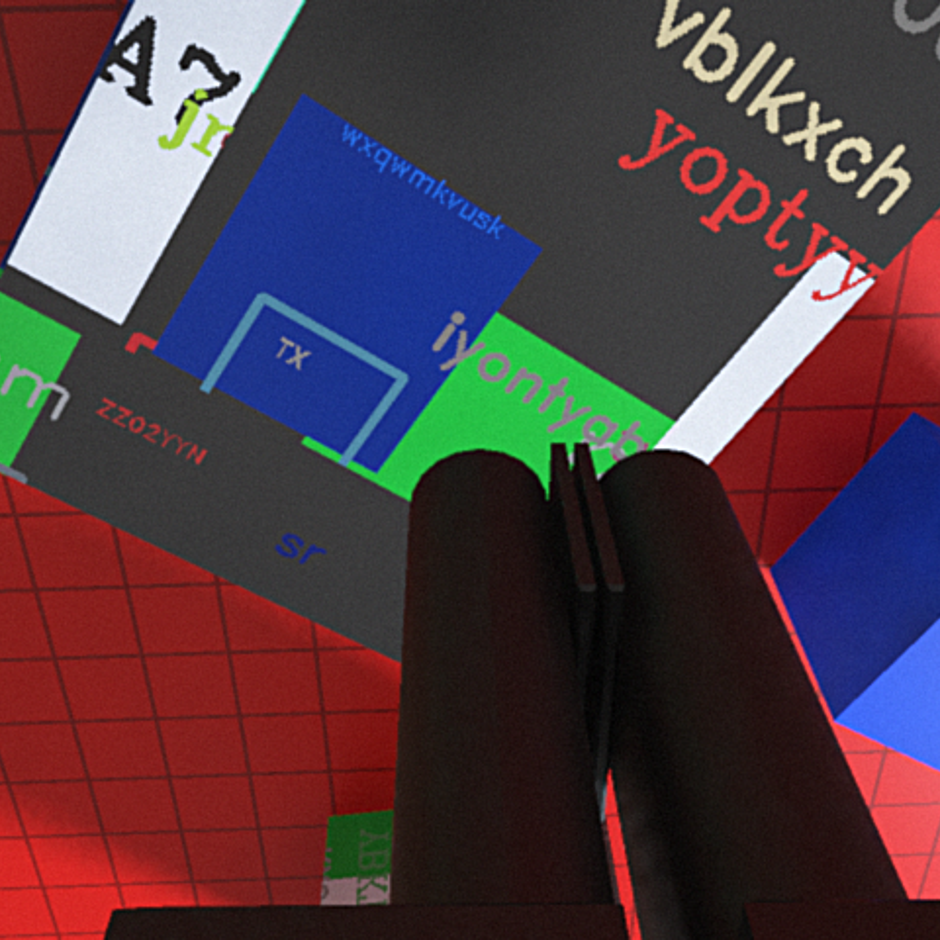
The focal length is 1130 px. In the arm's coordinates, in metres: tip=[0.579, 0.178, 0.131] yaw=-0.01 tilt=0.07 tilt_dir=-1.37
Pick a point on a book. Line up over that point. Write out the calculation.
Book: at (455, 249)
Going straight down, the gripper lands at: (497, 184)
Gap right in the picture ≈ -0.007 m
Gap up in the picture ≈ -0.011 m
Picture right, in the arm's axes = (cos(yaw), sin(yaw)) = (cos(-0.01), sin(-0.01)) = (1.000, -0.010)
Picture up, in the arm's axes = (-sin(yaw), cos(yaw)) = (0.010, 1.000)
Move = gap right × picture right + gap up × picture up = -0.007 × (1.000, -0.010) + (-0.011) × (0.010, 1.000) = (-0.007, -0.011) m
New position = tip + move = (0.579, 0.178) + (-0.007, -0.011) = (0.572, 0.167) m
Length of the move = √((-0.007)² + (-0.011)²) = 0.013 m
Lined up before moving (within 0.02 m)? 0.013 < 0.02, so yes
